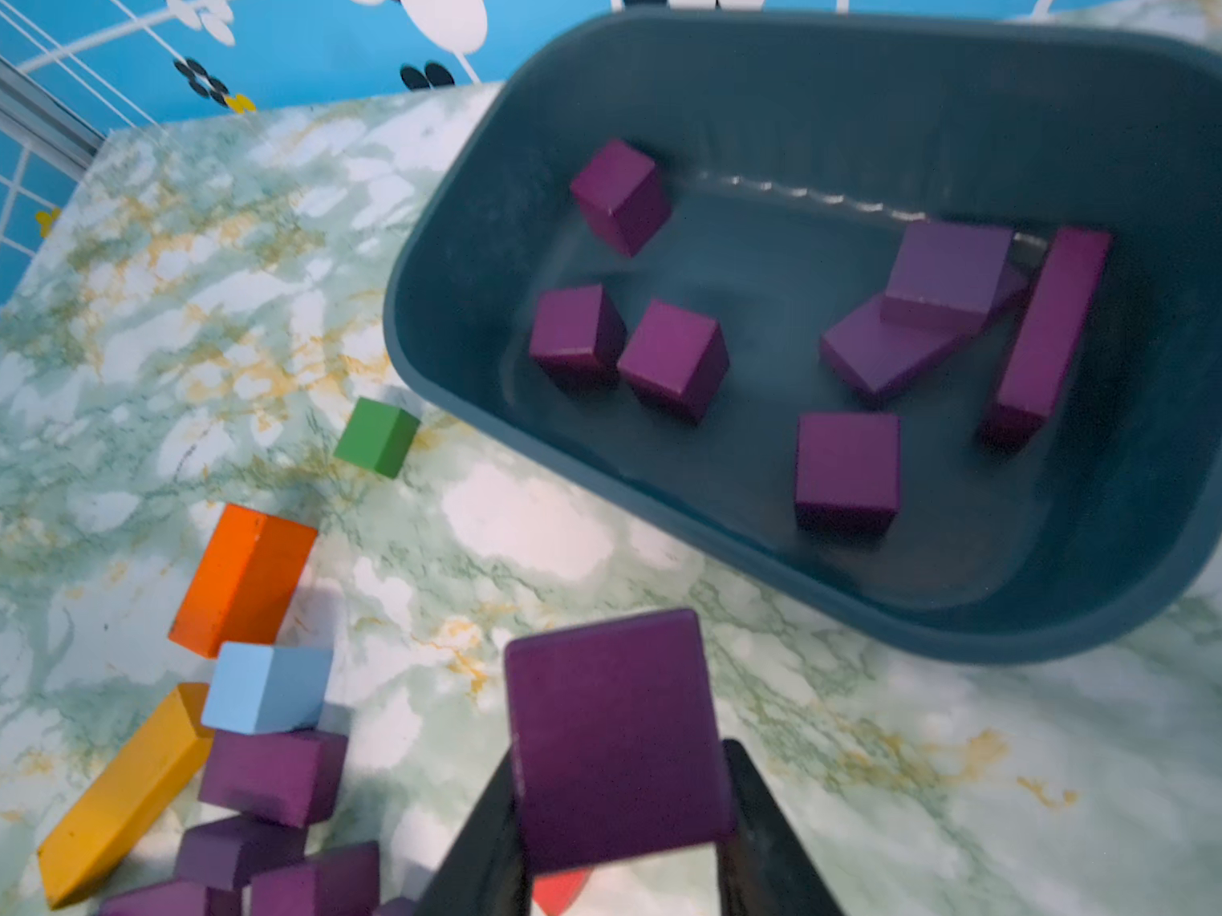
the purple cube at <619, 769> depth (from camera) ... 2.9 inches
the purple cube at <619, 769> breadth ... 1.1 inches
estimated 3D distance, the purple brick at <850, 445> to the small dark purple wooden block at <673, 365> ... 2.5 inches
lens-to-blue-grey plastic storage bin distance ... 7.9 inches
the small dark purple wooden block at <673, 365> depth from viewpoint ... 7.6 inches
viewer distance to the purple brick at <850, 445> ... 6.5 inches
